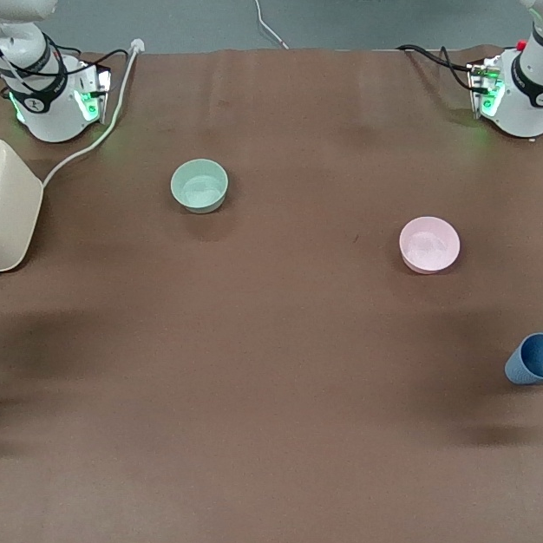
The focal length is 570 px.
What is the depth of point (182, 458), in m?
1.05
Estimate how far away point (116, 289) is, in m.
1.17
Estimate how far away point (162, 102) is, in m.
1.34
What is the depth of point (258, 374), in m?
1.10
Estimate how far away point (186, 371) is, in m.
1.11
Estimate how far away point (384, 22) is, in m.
2.48
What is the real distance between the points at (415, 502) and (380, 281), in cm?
42.8
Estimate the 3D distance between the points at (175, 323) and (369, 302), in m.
0.39
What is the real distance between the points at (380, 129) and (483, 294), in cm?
44.5
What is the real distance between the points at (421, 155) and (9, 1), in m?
0.84
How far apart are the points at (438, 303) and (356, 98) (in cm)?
52.5
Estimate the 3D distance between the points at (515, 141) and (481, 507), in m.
0.79
